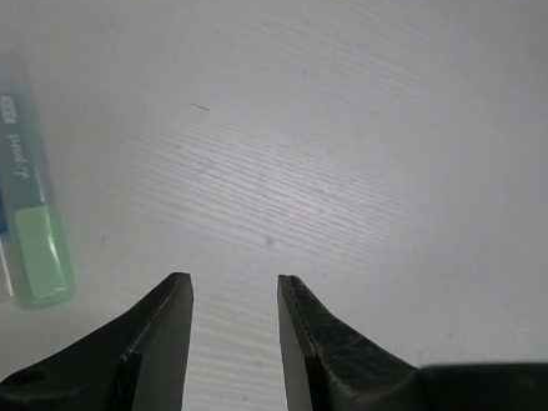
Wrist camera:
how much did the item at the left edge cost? Can't tell its price from the photo.
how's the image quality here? A bit soft and greyish, with a faint brighter patch on the surface near the middle.
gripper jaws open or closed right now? open, nothing between them
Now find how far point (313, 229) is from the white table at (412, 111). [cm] 10.3
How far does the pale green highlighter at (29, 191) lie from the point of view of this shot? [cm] 22.8
